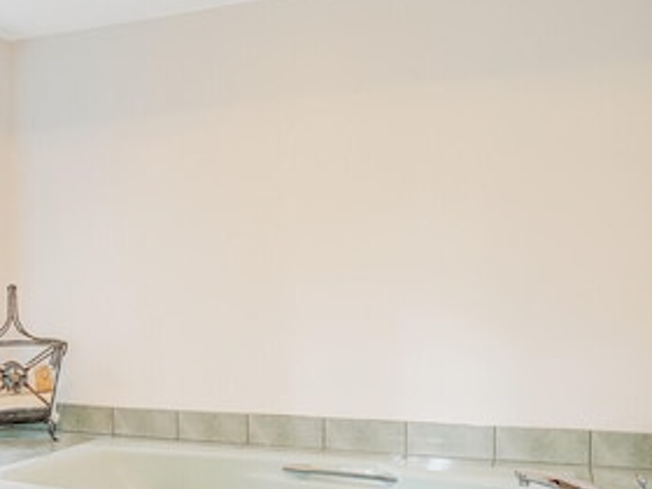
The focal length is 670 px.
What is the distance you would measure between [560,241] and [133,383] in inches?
67.6

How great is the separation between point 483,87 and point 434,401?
108 centimetres

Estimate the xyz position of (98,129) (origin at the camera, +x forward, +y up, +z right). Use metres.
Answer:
(2.86, 0.47, -0.96)

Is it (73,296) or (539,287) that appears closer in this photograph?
(539,287)

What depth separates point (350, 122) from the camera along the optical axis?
2526mm

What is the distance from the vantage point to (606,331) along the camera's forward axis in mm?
2224

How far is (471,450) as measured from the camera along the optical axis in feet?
7.45

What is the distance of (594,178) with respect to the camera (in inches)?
89.9

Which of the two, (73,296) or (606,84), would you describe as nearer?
(606,84)

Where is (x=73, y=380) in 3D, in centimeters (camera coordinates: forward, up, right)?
(279, -59, -110)

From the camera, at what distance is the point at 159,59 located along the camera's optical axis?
9.19 feet

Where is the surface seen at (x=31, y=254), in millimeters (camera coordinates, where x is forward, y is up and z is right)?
(2914, -53, -1313)

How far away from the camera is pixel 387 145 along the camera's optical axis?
8.12 feet

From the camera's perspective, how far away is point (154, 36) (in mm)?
2817

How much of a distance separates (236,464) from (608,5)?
6.41ft

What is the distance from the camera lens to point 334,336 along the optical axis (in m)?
2.46

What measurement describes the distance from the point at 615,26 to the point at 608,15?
0.15ft

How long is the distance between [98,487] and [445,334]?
1378 mm

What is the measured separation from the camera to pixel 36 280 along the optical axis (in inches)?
114

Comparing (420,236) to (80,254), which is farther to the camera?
(80,254)

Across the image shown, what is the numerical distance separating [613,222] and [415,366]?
0.79 m
